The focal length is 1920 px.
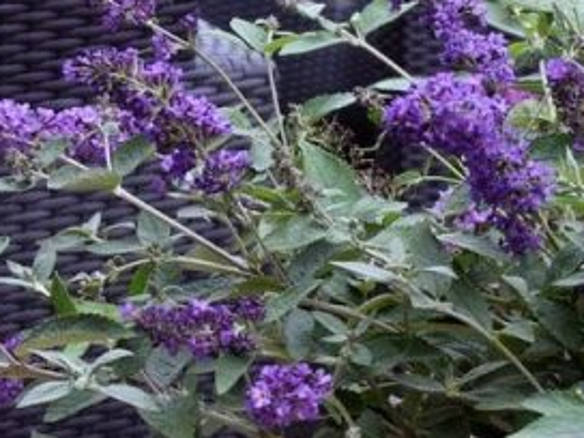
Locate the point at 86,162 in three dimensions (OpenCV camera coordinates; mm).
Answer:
(-108, -30, 1030)

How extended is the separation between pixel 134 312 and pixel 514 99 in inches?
13.0

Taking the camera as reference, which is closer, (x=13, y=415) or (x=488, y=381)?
(x=488, y=381)

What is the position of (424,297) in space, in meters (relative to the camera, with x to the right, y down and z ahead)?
(0.07, 0.04, 0.96)

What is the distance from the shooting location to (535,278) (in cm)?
95

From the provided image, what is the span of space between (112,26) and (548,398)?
33cm

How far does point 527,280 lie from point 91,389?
23 cm

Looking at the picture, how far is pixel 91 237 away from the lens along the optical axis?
3.46 feet

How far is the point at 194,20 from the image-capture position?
110 centimetres

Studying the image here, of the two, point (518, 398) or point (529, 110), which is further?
point (529, 110)

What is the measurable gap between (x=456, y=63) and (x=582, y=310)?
0.49 ft

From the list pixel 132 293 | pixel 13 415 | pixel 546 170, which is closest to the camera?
pixel 546 170

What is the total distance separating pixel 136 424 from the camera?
152cm

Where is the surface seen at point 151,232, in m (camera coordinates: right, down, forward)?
(-0.07, 0.01, 1.02)

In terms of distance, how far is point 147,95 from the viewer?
36.8 inches

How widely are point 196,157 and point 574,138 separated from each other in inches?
7.3

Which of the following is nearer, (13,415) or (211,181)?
(211,181)

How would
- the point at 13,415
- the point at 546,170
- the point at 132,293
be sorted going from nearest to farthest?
the point at 546,170, the point at 132,293, the point at 13,415

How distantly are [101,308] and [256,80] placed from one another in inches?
23.0

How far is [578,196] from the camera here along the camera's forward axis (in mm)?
1048

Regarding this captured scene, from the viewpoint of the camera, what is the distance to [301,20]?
2.76 meters

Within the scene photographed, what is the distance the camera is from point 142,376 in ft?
3.62

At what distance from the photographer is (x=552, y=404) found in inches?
32.8
